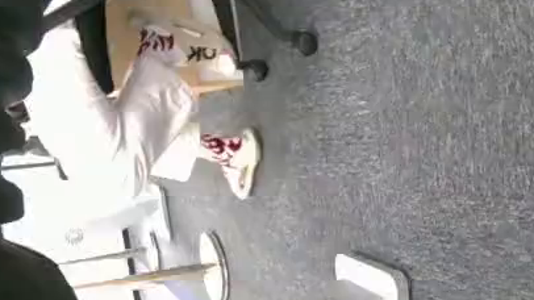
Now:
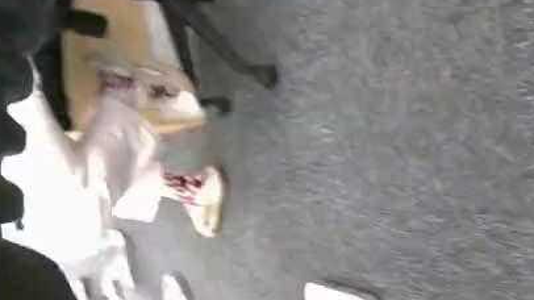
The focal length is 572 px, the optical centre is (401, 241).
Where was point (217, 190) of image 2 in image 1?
[253, 154]
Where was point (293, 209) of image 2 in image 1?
[327, 179]
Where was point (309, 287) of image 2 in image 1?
[340, 258]
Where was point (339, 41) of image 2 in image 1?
[380, 11]
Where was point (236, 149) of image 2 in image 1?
[272, 114]
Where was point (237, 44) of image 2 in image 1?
[277, 7]
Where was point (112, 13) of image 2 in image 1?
out of view
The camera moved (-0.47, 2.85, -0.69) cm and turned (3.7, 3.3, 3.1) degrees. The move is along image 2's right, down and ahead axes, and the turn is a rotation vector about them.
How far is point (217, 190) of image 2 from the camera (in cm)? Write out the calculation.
Match in image 1: (253, 154)
Lens distortion: small
Corrected for the turn = (253, 154) rotated by (-3.7, -3.3, -3.1) degrees = (215, 199)
Shift in y = 199 - 190 = 9 px, too small to triangulate
Depth ≈ 194.2 cm
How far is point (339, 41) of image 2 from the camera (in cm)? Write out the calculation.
Match in image 1: (380, 11)
Lens distortion: small
Corrected for the turn = (380, 11) rotated by (-3.7, -3.3, -3.1) degrees = (337, 54)
Shift in y = 54 - 41 = 13 px
Pixels from centre = 54 - 241 = -187 px
Depth = (focal length * move down - pixels from centre * move ahead) / shift = (572 * 2.85 - (-187) * (-0.69)) / 13 = (1630.2 - 129.03) / 13 = 1501.17 / 13 = 115.5 cm
